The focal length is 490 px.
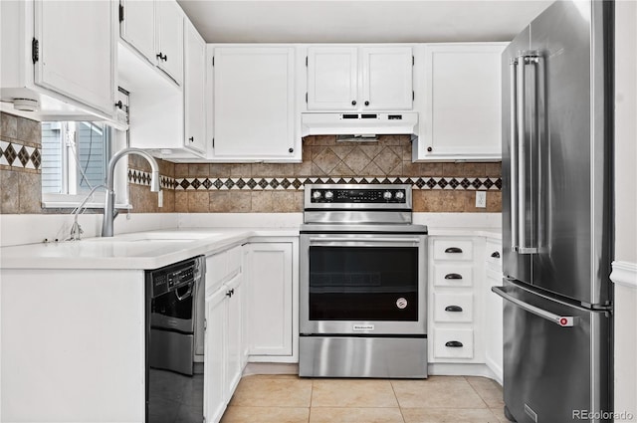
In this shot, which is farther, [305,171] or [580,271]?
[305,171]

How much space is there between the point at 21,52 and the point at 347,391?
7.60 feet

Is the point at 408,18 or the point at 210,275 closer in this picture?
the point at 210,275

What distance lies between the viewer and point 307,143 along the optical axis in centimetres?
364

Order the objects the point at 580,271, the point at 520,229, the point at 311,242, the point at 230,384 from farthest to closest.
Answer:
the point at 311,242 > the point at 230,384 > the point at 520,229 > the point at 580,271

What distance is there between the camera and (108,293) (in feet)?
4.63

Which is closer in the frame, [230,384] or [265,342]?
[230,384]

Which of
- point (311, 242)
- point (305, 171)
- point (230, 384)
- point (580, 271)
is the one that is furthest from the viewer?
point (305, 171)

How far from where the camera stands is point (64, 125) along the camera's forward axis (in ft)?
7.55

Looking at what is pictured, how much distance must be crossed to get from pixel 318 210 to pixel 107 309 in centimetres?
228

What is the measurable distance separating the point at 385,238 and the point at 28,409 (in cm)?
209

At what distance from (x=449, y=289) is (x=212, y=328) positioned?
1599 millimetres

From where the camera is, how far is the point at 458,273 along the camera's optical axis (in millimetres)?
3066

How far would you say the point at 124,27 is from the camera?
196cm

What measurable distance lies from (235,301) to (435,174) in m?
1.82

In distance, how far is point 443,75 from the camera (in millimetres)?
3297

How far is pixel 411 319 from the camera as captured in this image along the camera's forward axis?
3.06 m

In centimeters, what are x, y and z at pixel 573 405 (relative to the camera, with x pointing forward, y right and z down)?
(174, 90, 68)

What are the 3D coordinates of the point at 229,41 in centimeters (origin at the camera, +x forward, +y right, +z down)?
(350, -63, -121)

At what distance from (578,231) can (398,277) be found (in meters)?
1.48

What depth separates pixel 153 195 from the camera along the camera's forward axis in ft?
10.6

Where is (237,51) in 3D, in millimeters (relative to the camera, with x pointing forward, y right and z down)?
(3332, -548, -1083)

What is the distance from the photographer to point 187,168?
368cm
